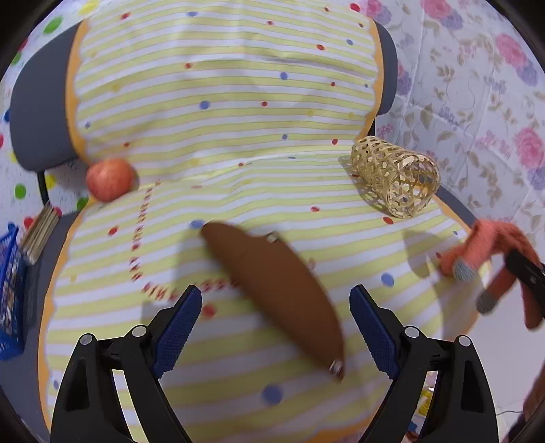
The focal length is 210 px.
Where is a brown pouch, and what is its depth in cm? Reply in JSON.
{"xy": [273, 276], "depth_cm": 13.9}
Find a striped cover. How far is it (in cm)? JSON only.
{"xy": [221, 102], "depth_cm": 26.6}
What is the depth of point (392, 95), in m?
0.348
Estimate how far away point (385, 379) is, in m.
0.115
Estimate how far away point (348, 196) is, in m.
0.266
